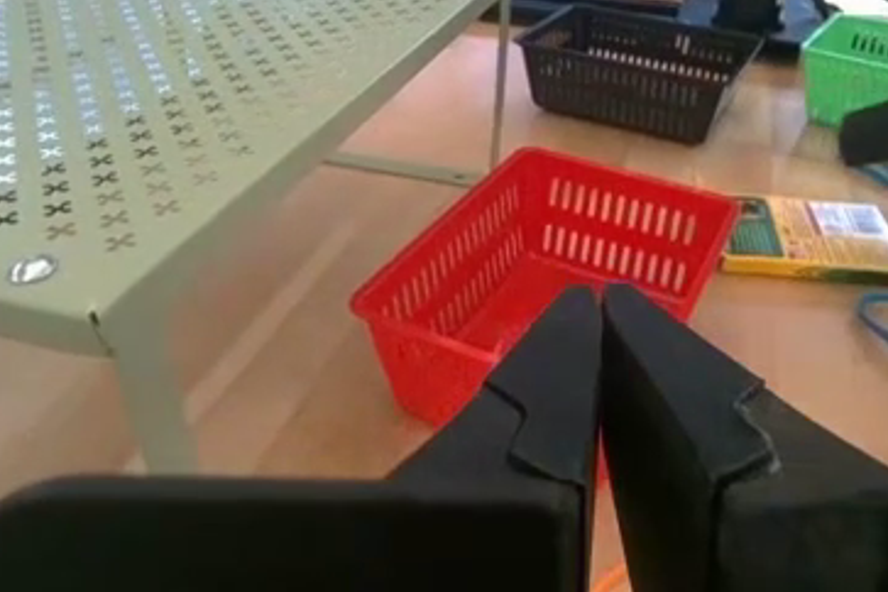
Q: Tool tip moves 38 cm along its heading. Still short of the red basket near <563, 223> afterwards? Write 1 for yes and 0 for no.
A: 0
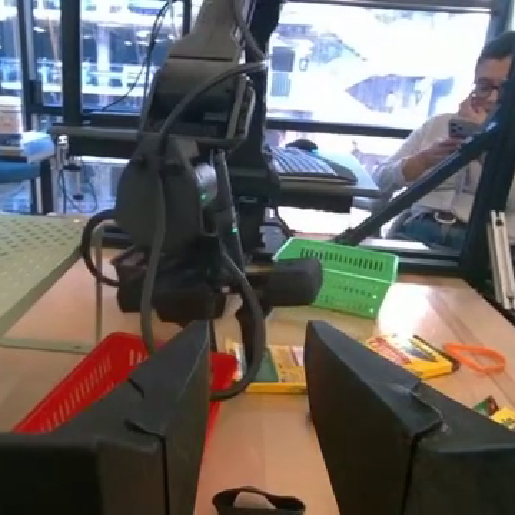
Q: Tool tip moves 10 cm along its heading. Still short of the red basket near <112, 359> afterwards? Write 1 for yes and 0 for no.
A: 1
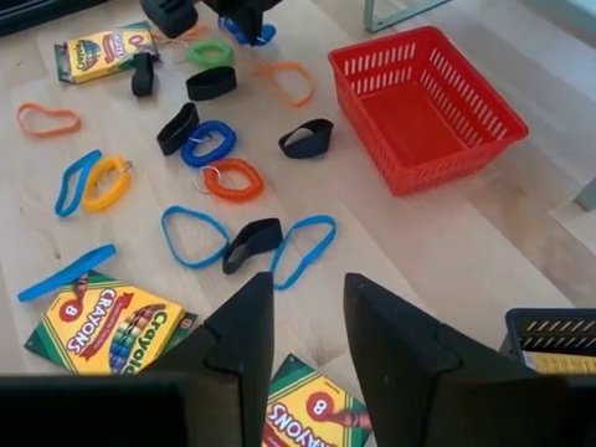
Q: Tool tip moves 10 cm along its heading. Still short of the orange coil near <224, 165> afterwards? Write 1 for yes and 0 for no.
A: 1
